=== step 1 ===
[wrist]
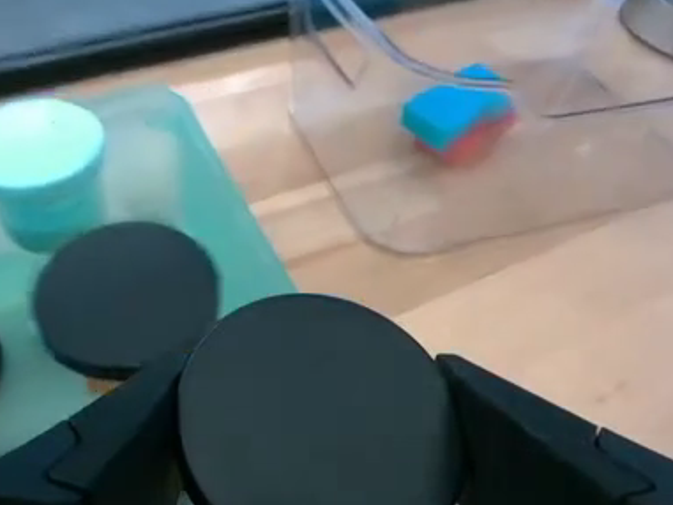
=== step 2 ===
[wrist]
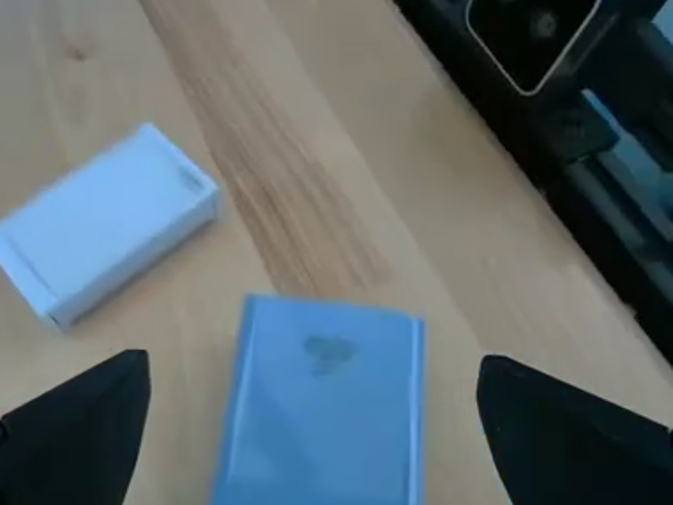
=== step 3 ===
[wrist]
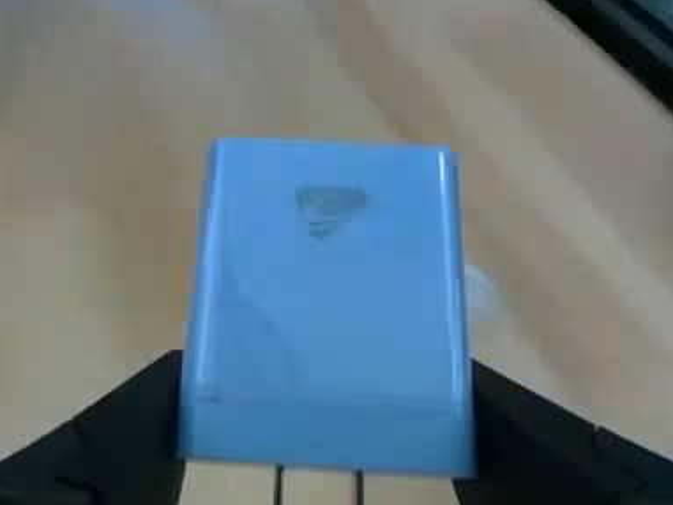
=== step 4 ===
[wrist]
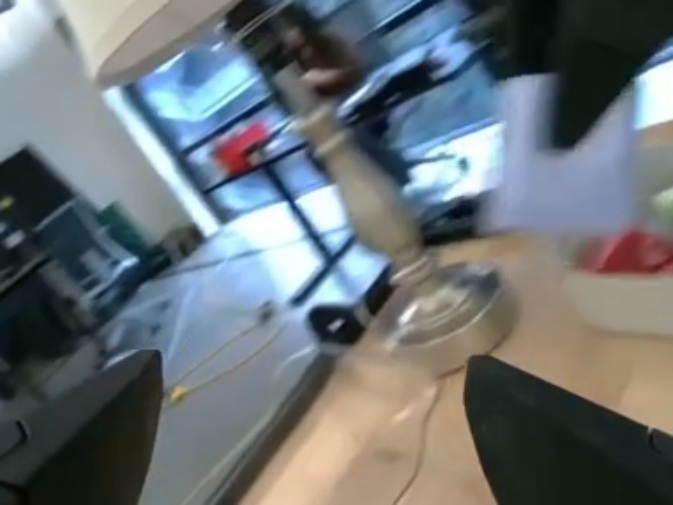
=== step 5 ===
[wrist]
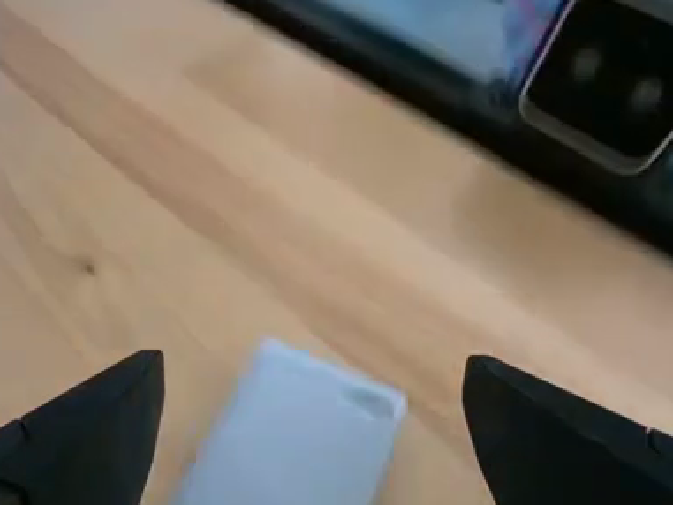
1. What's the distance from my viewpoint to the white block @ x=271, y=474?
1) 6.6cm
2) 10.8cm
2
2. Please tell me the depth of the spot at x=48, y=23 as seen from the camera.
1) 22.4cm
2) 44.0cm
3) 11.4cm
1
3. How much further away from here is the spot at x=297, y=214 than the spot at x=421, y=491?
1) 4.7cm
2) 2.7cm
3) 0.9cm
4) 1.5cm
1
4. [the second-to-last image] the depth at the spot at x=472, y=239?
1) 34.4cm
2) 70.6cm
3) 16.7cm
2
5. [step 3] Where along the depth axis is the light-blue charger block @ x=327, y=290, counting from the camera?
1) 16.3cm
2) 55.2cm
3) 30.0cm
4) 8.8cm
4
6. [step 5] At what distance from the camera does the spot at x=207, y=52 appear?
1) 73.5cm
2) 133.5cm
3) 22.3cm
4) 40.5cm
3
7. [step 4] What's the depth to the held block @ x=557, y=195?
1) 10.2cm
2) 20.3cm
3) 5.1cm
2
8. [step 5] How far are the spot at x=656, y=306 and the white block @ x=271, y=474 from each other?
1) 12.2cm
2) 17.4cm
1
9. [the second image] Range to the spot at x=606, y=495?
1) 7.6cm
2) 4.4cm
1
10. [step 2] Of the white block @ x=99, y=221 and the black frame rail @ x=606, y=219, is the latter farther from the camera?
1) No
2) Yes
2
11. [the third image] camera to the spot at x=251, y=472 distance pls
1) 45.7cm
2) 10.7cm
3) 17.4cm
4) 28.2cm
3
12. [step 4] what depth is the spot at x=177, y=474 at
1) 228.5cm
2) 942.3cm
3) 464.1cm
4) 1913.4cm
1
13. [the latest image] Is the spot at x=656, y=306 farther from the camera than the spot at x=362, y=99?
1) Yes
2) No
2
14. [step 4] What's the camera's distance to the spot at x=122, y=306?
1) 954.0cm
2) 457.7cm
2
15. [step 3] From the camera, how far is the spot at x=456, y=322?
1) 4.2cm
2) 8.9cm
2
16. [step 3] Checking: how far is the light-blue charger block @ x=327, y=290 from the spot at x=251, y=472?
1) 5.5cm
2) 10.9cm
2
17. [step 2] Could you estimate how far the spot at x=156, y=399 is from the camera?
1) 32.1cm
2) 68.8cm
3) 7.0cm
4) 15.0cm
4
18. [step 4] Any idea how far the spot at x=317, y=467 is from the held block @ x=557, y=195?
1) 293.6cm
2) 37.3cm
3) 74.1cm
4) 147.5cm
2
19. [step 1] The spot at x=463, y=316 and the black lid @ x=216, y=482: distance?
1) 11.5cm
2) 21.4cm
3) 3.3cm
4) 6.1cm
2
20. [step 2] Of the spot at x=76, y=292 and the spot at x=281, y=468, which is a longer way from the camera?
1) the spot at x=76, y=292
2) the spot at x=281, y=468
1
